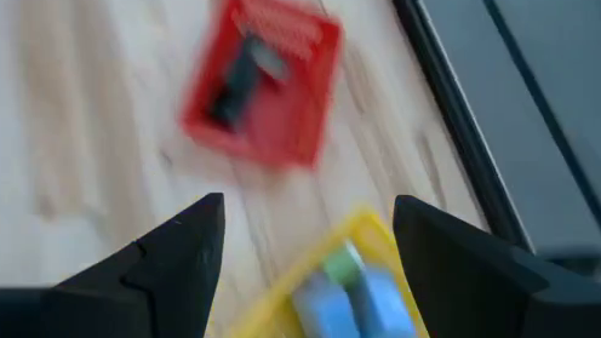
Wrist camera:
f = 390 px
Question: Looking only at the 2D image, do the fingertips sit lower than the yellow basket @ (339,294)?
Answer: No

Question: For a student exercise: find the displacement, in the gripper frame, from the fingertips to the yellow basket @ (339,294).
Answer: Right by 1.5 inches, then down by 5.9 inches, then forward by 5.3 inches

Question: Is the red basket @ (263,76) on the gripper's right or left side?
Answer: Left

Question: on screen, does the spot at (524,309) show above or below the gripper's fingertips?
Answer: Below

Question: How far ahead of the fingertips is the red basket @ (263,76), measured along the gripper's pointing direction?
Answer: Approx. 11.2 inches

